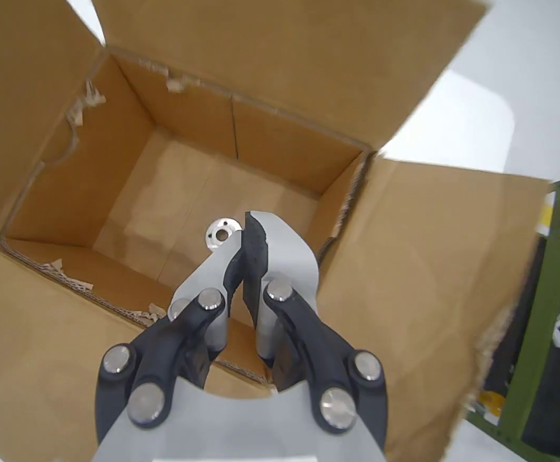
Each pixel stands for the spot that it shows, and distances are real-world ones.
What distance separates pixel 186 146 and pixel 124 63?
14.3 cm

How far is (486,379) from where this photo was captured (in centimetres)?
90.8

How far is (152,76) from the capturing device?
0.855 feet

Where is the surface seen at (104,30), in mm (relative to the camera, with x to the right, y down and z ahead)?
(-176, -204, 225)

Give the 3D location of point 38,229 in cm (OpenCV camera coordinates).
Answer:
(-27.0, -0.2, 24.5)

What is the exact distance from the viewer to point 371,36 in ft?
0.561

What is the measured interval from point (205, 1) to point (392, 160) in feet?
0.654

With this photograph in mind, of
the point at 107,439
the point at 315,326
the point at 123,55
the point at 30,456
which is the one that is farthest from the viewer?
the point at 123,55

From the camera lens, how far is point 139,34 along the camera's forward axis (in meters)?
0.219

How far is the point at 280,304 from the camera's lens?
3.36 inches

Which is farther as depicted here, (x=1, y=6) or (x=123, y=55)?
(x=123, y=55)

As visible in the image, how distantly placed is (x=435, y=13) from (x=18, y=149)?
34.3 cm

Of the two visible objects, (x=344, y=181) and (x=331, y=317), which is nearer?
(x=331, y=317)

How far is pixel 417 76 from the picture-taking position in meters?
0.184

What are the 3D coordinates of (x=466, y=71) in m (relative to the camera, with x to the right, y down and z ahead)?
(0.376, -0.321, 0.524)

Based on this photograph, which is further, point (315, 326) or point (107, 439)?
point (315, 326)

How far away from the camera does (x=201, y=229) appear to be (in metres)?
0.371

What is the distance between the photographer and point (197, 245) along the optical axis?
36.7 centimetres

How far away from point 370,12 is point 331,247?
6.86 inches

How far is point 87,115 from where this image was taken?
25.2 cm

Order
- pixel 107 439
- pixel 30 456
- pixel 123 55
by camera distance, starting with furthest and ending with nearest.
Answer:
pixel 123 55
pixel 30 456
pixel 107 439

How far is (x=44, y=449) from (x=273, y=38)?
0.338 m

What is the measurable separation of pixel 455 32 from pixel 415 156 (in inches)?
11.41
